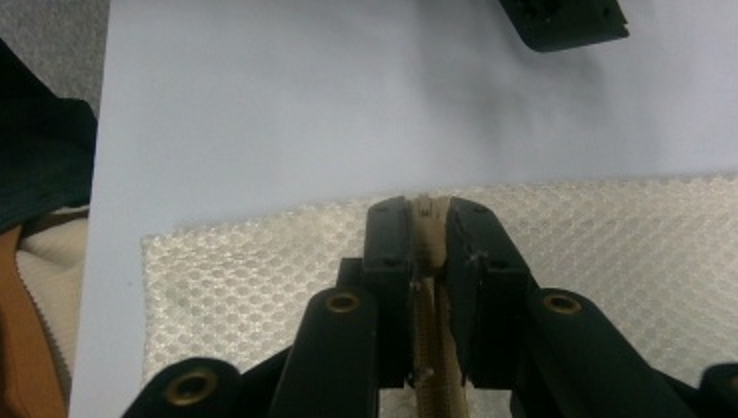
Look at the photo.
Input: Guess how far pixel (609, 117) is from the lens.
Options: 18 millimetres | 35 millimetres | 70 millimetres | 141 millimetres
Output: 141 millimetres
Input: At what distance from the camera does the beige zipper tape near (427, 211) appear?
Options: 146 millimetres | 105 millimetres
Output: 105 millimetres
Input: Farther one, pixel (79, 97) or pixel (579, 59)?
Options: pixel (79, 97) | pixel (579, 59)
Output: pixel (79, 97)
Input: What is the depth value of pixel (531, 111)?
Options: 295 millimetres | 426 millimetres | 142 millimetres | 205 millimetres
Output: 142 millimetres
